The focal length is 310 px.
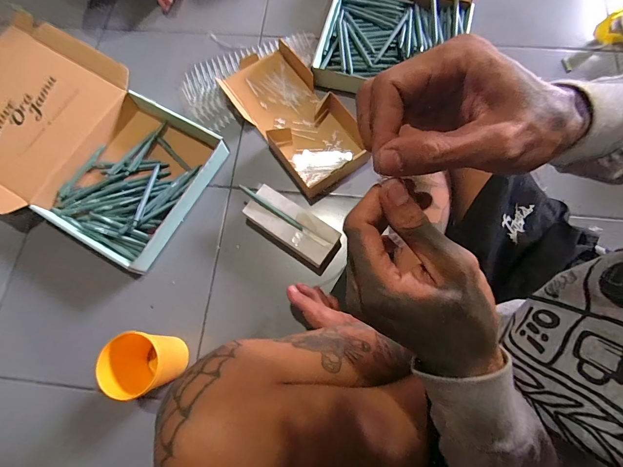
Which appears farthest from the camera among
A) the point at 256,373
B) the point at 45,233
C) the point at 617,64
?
the point at 617,64

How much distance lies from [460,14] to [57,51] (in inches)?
33.52

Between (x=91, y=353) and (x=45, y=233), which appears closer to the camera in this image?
(x=91, y=353)

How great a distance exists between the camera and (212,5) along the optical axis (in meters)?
0.783

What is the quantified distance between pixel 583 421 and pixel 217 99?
76.8cm

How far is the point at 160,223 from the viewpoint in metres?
0.614

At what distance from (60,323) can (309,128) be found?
0.607 m

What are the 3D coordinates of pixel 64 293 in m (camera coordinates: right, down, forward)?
(-0.462, 0.112, 0.590)

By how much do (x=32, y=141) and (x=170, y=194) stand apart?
29.0cm

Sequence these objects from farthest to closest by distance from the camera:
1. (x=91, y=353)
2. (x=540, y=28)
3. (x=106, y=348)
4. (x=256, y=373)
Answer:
1. (x=540, y=28)
2. (x=91, y=353)
3. (x=106, y=348)
4. (x=256, y=373)

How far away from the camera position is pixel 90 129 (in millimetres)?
650

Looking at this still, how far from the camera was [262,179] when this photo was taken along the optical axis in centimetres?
66.5

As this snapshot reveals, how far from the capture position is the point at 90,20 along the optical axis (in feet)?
2.573

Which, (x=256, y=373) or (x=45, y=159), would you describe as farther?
(x=45, y=159)

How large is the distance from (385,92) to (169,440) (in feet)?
0.838

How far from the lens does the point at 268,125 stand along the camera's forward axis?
68.3 cm

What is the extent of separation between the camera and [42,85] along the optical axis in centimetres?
64.5

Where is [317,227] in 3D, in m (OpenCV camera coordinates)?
(0.011, -0.010, 0.576)

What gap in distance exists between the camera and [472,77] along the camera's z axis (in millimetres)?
167

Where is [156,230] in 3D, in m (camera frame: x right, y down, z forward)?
(-0.299, -0.005, 0.610)

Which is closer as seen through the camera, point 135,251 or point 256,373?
point 256,373

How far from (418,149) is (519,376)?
276 mm

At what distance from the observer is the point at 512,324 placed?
0.361 m
